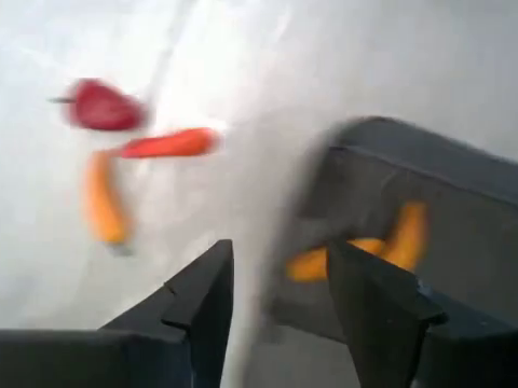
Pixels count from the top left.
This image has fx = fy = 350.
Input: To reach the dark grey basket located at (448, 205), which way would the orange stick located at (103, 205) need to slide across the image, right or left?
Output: right
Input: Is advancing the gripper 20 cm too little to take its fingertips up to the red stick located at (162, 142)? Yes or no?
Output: no
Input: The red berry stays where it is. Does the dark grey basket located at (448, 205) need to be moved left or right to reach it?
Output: left
